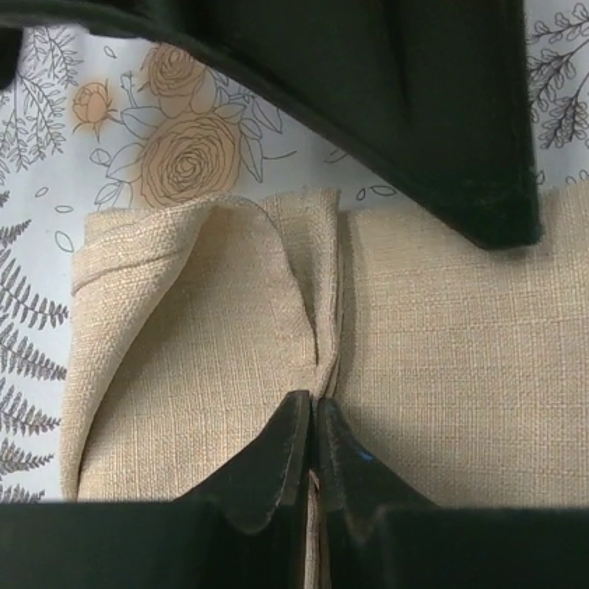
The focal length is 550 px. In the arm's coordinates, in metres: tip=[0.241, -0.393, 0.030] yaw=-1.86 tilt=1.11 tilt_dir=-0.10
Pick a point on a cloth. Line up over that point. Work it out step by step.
Cloth: at (493, 374)
Going straight down, the gripper lands at: (325, 409)
Gap right in the picture: about 0.047 m
Gap up in the picture: about 0.008 m
Picture right, in the arm's axes = (cos(yaw), sin(yaw)) = (cos(-1.86), sin(-1.86)) = (-0.285, -0.958)
Picture up, in the arm's axes = (-sin(yaw), cos(yaw)) = (0.958, -0.285)
Move = gap right * picture right + gap up * picture up = 0.047 * (-0.285, -0.958) + 0.008 * (0.958, -0.285) = (-0.006, -0.047) m
New position = tip + move = (0.241, -0.393) + (-0.006, -0.047) = (0.235, -0.440) m
Distance to move = sqrt((-0.006)^2 + (-0.047)^2) = 0.047 m
Lined up before the move (within 0.02 m)? 0.047 >= 0.02, so no
